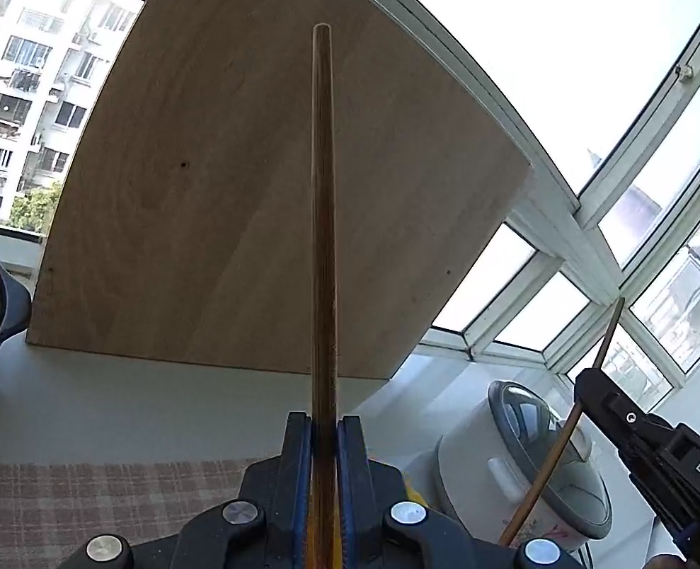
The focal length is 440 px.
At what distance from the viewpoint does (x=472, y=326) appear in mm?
1060

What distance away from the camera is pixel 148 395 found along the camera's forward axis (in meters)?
0.38

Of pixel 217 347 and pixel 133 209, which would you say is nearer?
pixel 133 209

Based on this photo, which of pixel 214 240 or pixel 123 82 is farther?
pixel 214 240

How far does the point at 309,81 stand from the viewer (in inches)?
13.60

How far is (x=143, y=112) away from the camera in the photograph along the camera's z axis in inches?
11.24

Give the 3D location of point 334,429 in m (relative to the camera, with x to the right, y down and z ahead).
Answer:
(-0.004, 0.040, 0.116)

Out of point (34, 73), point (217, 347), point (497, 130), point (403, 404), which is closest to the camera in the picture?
point (34, 73)

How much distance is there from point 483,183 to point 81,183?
18.54 inches

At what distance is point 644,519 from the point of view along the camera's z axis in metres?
1.06

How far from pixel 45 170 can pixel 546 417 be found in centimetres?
69.0

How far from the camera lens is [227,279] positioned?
1.377 ft

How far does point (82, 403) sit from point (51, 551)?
5.73 inches

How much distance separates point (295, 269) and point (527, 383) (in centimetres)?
102.4

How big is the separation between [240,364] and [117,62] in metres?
0.36

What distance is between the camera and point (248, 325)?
47.1 centimetres

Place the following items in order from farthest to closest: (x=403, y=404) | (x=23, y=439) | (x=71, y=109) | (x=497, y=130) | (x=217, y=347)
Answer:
1. (x=403, y=404)
2. (x=497, y=130)
3. (x=217, y=347)
4. (x=71, y=109)
5. (x=23, y=439)

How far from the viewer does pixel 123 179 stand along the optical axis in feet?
1.00

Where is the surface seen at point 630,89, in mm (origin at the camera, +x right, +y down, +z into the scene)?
(643, -454, 774)

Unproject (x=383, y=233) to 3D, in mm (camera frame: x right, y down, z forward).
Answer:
(39, -59, 504)

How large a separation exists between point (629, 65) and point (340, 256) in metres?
0.80

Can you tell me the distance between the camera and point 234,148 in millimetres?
346

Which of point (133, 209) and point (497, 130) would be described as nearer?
point (133, 209)
